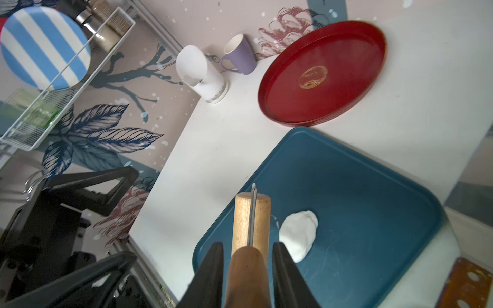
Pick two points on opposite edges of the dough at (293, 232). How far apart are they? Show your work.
Actual span ≈ 5.6 cm
Edge pixels: (280, 227), (313, 241)
Apparent span = sqrt((313 - 280)^2 + (241 - 227)^2) = 36 px
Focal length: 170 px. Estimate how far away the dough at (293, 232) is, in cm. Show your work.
Distance = focal length * actual span / apparent span = 170 * 5.6 / 36 = 26.4 cm
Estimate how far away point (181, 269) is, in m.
0.411
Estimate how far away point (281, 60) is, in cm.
53.9
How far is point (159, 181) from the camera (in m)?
0.663
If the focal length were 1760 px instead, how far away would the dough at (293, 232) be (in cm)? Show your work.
Distance = focal length * actual span / apparent span = 1760 * 5.6 / 36 = 273.8 cm
